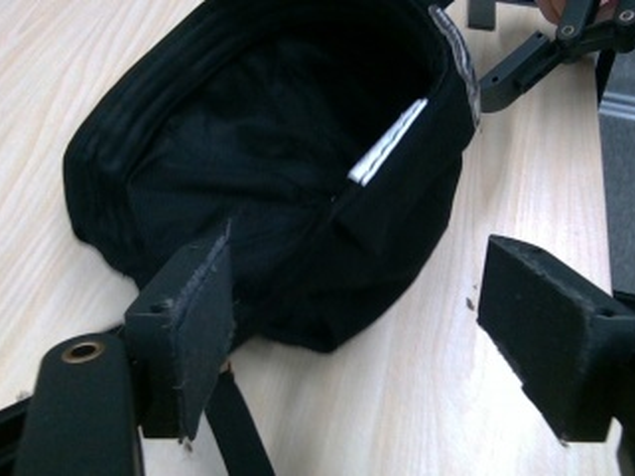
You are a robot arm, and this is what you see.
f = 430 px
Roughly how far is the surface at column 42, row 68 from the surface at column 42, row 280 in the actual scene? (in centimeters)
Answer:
About 18.0 cm apart.
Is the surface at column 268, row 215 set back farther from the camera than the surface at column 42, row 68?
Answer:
No
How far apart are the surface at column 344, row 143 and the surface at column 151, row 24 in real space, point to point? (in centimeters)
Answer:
20.7 cm
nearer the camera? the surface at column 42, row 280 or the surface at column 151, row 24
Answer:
It's the surface at column 42, row 280.
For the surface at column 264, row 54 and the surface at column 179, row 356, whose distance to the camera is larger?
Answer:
The more distant is the surface at column 264, row 54.
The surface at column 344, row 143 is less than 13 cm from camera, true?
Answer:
No
